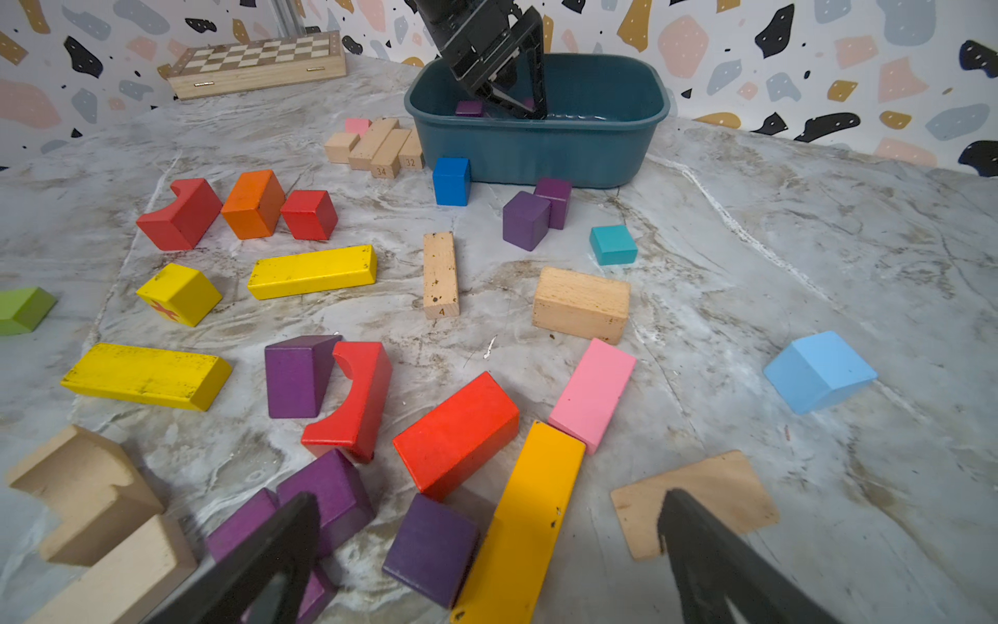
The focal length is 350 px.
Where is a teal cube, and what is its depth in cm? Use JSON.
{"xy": [611, 241], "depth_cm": 27.8}
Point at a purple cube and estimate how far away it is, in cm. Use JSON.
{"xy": [428, 562], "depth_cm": 14.1}
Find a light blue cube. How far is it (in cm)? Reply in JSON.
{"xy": [819, 371], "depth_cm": 18.6}
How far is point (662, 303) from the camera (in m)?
0.257
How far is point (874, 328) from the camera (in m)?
0.238
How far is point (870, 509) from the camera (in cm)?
17.2
